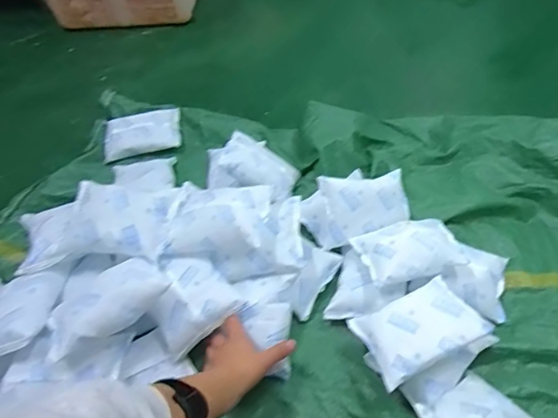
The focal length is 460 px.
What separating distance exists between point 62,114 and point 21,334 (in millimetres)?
664

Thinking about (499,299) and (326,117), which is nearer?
(499,299)

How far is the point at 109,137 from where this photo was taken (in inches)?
38.82

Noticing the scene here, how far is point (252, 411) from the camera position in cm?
64.1

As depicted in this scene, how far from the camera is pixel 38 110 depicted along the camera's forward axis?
3.663ft

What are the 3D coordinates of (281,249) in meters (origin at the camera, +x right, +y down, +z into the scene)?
(0.007, 0.058, 0.680)

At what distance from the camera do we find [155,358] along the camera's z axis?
645 mm

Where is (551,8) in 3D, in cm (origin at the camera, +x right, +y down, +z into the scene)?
(86.7, -63.9, 131.4)

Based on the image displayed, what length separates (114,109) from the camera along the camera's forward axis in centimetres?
101.7

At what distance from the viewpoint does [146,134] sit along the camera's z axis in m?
1.00

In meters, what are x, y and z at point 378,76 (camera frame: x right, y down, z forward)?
(0.274, -0.364, 1.204)

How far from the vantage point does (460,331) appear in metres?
0.57

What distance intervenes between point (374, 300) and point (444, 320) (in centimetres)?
11.4

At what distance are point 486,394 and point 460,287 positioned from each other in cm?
15.0

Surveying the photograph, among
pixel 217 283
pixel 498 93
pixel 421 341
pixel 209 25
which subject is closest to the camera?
pixel 421 341

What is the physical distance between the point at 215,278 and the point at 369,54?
2.830 feet

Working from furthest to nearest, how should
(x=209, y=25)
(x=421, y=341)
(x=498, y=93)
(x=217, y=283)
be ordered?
(x=209, y=25) → (x=498, y=93) → (x=217, y=283) → (x=421, y=341)

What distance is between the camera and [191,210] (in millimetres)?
682

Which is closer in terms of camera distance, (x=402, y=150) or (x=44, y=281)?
(x=44, y=281)

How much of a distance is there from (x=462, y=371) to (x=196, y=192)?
0.46m

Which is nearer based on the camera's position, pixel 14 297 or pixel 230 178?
pixel 14 297

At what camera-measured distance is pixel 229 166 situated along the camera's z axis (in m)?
0.80

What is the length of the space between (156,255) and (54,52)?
0.92 meters
